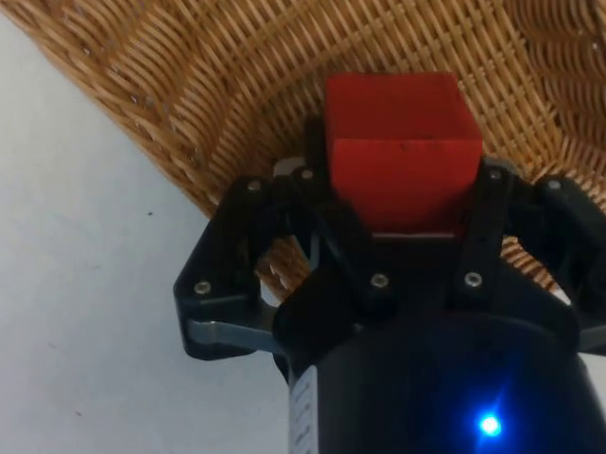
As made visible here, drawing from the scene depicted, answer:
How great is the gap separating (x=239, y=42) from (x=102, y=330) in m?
0.209

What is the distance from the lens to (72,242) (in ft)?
1.148

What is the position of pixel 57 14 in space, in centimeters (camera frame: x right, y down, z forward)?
(-8.7, -7.5, 22.5)

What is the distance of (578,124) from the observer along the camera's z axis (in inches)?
12.62

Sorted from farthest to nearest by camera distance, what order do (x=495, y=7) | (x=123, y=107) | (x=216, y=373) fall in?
(x=216, y=373), (x=495, y=7), (x=123, y=107)

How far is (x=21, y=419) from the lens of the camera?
435 mm

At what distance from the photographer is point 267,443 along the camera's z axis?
0.487 m

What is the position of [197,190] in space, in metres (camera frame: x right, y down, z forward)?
(-0.045, -0.015, 0.269)

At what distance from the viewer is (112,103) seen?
0.791 feet

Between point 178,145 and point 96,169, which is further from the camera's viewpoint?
point 96,169

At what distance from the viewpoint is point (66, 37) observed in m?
0.225

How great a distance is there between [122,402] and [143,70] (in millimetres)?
269

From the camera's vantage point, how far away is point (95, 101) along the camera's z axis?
241 mm

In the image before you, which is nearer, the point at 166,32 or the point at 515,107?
the point at 166,32

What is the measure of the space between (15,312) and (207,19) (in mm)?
217

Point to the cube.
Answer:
(401, 156)

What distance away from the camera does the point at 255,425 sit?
1.548 feet

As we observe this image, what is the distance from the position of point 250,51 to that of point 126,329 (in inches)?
7.94
